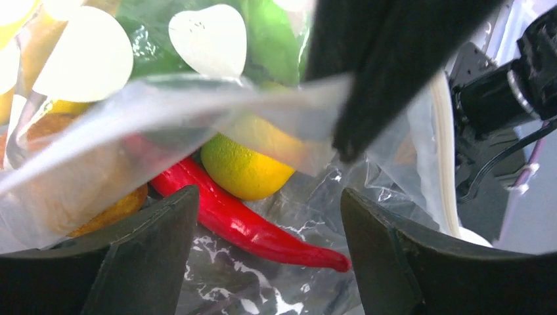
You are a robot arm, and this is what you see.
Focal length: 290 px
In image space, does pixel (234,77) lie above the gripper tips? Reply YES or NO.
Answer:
YES
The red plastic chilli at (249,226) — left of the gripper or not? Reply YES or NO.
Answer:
YES
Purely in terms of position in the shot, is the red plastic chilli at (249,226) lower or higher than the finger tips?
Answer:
lower
